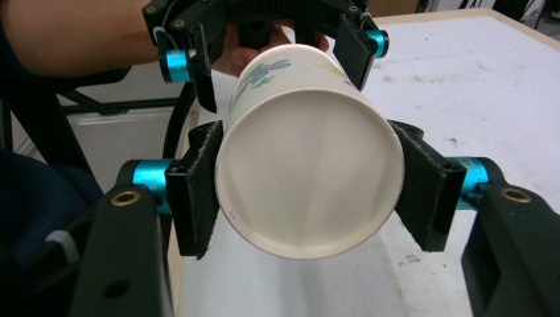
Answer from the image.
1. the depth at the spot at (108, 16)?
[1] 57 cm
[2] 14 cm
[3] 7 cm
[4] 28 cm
[4] 28 cm
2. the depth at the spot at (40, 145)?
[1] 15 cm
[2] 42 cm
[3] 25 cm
[2] 42 cm
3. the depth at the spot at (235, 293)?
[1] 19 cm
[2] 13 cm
[1] 19 cm
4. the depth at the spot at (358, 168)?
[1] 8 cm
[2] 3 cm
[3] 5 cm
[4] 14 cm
[1] 8 cm
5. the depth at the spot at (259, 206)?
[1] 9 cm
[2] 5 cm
[1] 9 cm
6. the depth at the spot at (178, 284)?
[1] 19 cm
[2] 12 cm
[1] 19 cm
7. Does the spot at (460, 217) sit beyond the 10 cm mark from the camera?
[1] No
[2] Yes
[2] Yes
